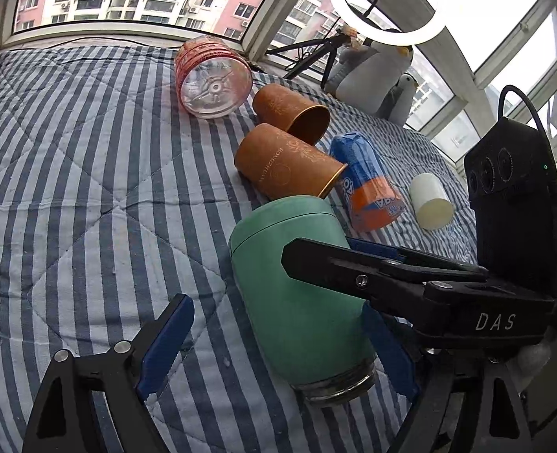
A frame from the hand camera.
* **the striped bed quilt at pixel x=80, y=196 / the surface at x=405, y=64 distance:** 743 millimetres.
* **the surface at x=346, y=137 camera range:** 293 millimetres.
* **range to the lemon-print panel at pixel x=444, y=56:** Not in frame.
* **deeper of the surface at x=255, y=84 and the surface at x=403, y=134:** The surface at x=403, y=134.
